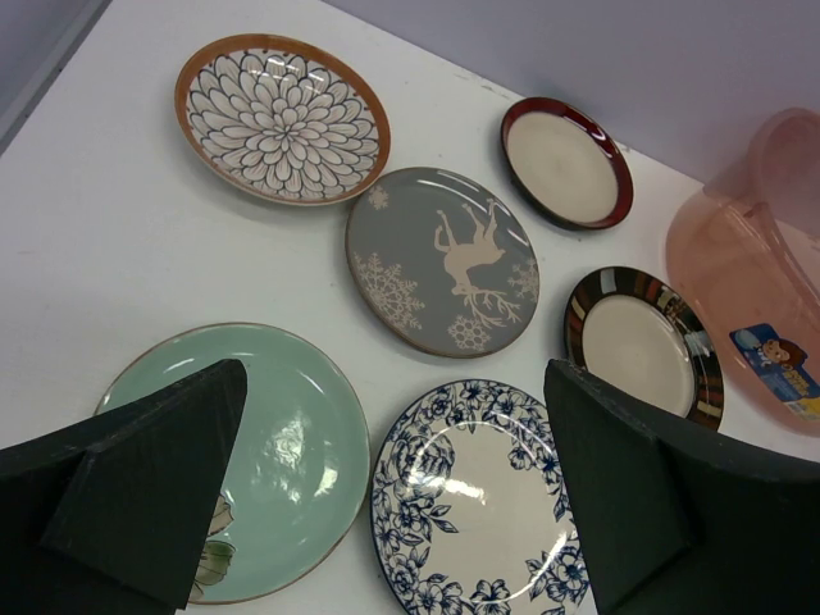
Q1. Need the left-right offset of the mint green plate near (295, 486) wrt the fingertips. I need it in cm. No need to be exact. Answer in JSON. Count right as positive.
A1. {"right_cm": -8}

Q2. find the forward offset of the mint green plate near (295, 486) from the fingertips along the gripper's axis
I need it in cm. No need to be exact. Answer in JSON.
A2. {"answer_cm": 6}

